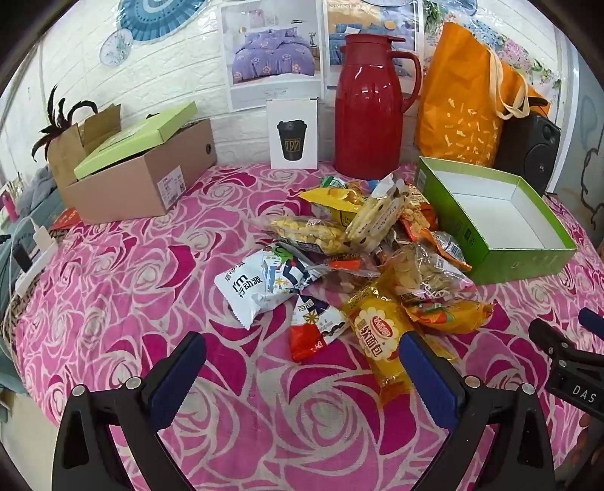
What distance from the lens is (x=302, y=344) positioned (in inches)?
7.43

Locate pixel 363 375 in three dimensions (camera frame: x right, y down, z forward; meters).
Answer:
(0.051, 0.092, 0.175)

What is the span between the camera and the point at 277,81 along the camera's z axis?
0.379 meters

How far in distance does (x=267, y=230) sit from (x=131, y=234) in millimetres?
253

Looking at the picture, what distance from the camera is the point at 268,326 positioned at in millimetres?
214

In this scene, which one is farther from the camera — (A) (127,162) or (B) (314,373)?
(A) (127,162)

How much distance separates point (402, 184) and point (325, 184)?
0.475ft

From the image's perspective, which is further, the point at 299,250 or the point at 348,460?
the point at 299,250

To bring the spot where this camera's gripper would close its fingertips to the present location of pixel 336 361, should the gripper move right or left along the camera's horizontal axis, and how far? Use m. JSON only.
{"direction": "right", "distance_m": 0.029}

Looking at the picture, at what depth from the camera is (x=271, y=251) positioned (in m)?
0.251

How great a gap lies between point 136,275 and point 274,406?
251 millimetres

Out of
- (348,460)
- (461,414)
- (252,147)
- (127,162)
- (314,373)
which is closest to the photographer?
(461,414)

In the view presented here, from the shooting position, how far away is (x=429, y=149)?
36.3 centimetres

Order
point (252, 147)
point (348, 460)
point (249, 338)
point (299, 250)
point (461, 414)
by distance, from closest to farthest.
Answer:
point (461, 414), point (348, 460), point (249, 338), point (299, 250), point (252, 147)

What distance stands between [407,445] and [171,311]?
0.266 m

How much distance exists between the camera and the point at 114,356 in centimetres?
18.4

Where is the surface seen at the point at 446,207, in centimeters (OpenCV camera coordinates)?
(18.9, -7.7, 25.9)

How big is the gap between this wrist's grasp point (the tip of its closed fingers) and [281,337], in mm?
83

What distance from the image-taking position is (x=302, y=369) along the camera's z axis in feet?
0.596

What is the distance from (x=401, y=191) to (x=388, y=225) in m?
0.039

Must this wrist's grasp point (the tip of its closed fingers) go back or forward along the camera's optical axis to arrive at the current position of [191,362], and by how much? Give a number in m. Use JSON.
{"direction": "back", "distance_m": 0.041}

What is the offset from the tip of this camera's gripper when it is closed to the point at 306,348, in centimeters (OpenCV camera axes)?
(0.3, 3.7, 6.0)

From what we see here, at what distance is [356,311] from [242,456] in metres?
0.151

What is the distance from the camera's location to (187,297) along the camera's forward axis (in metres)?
0.238

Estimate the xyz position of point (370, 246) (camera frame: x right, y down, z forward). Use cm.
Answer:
(7.0, -2.0, 23.4)

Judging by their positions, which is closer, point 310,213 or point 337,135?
point 310,213

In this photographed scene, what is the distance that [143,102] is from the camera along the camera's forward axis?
0.385 meters
